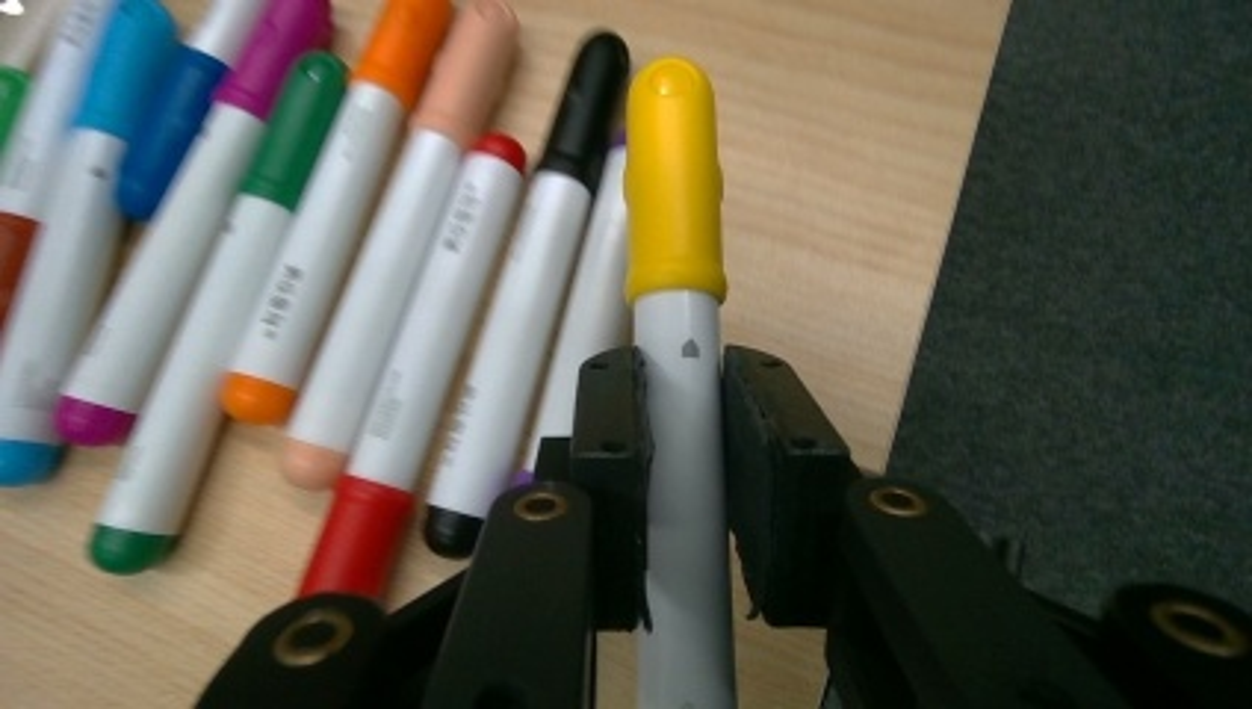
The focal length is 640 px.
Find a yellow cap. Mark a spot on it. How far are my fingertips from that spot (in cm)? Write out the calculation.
Where the fingertips would meet: at (675, 391), depth ≈ 11.2 cm
Yellow cap: at (671, 119), depth ≈ 11.3 cm
Forward = object depth - fingertip depth = 11.3 - 11.2 = 0.1 cm
Right of the fingertips ≈ -0.1 cm
Down from the fingertips ≈ -4.8 cm
Distance = sqrt(forward^2 + right^2 + down^2) = sqrt(0.1^2 + (-0.1)^2 + (-4.8)^2) = 4.8 cm
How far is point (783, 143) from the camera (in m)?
0.172
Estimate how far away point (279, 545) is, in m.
0.148
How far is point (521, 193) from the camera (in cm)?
16.8
